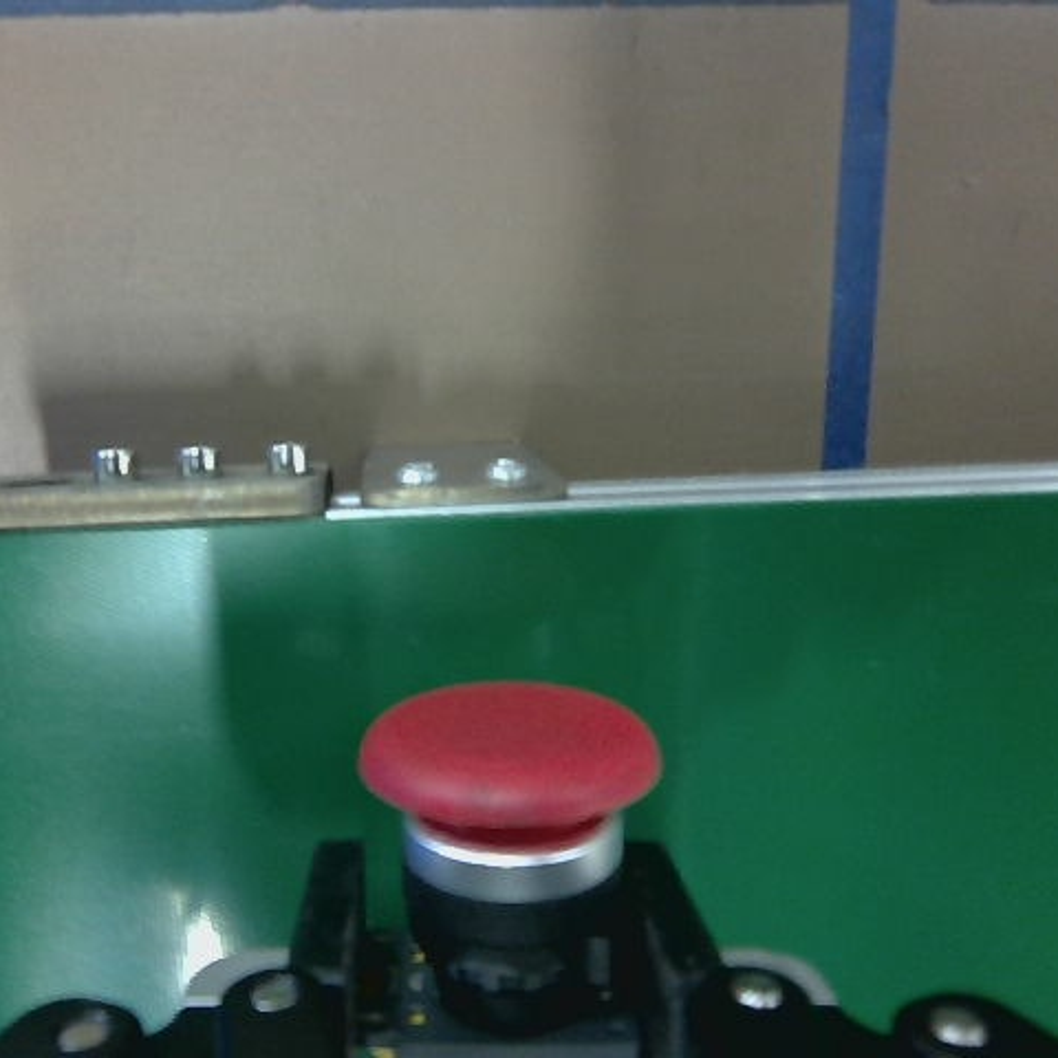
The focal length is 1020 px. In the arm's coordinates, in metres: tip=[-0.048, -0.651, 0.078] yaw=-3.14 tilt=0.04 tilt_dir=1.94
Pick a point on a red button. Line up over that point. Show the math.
Red button: pixel (494, 761)
Spot straight below the gripper: (503, 899)
Error right in the picture ≈ -0.002 m
Error up in the picture ≈ 0.030 m
Picture right, in the arm's axes = (cos(yaw), sin(yaw)) = (cos(-3.14), sin(-3.14)) = (-1.000, -0.002)
Picture up, in the arm's axes = (-sin(yaw), cos(yaw)) = (0.002, -1.000)
Move = error right * picture right + error up * picture up = -0.002 * (-1.000, -0.002) + 0.030 * (0.002, -1.000) = (0.002, -0.030) m
Target = tip + move = (-0.048, -0.651) + (0.002, -0.030) = (-0.046, -0.681) m
Length of the move = sqrt(0.002^2 + (-0.030)^2) = 0.030 m
Lined up before moving (within 0.02 m)? 0.030 >= 0.02, so no
